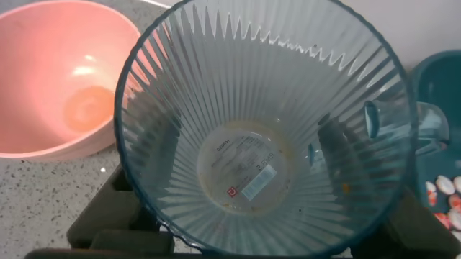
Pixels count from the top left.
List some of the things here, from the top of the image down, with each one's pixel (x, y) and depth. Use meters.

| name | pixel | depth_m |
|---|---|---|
| pink plastic bowl | [61, 62] | 0.229 |
| teal plastic tray | [436, 80] | 0.207 |
| red and white candy | [457, 181] | 0.229 |
| red and white candy | [444, 183] | 0.226 |
| red and white candy | [431, 188] | 0.224 |
| red and white candy | [444, 219] | 0.212 |

